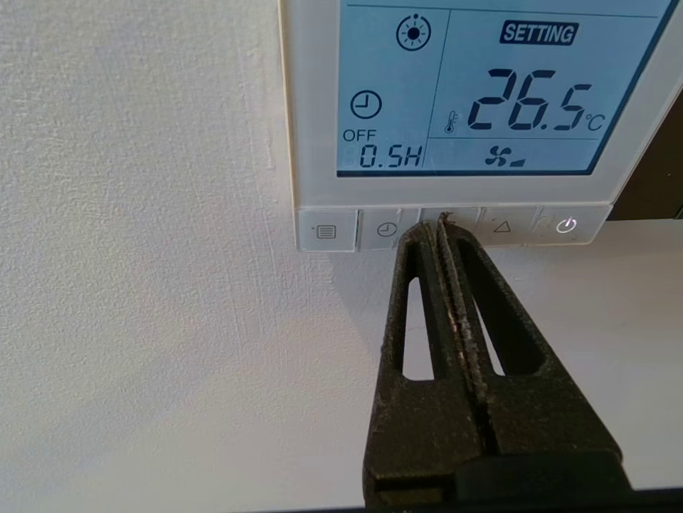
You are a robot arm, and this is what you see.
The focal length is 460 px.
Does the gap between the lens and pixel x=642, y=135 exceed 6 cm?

Yes

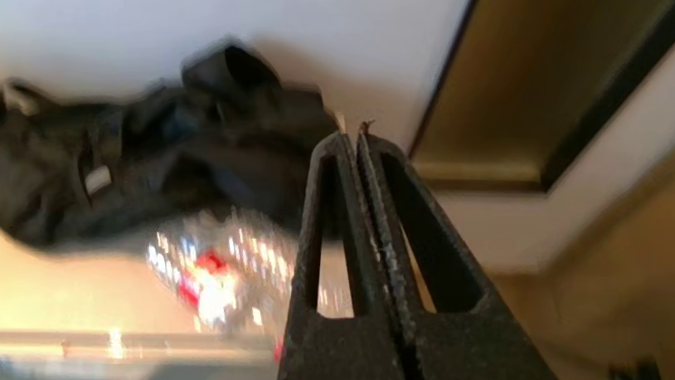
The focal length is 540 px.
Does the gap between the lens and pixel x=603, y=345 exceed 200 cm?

No

